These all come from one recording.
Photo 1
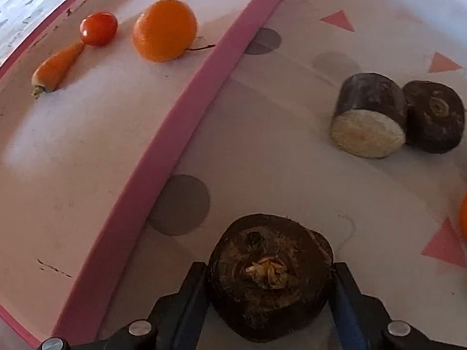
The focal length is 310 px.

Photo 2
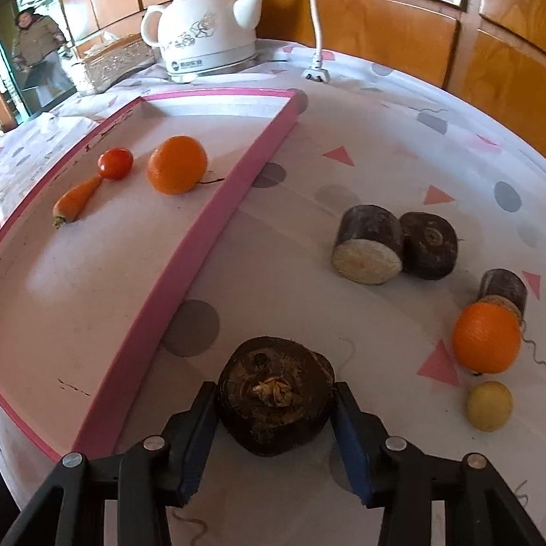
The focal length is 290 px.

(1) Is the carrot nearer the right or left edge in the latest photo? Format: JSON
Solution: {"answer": "left"}
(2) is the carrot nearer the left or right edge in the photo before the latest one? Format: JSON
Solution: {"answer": "left"}
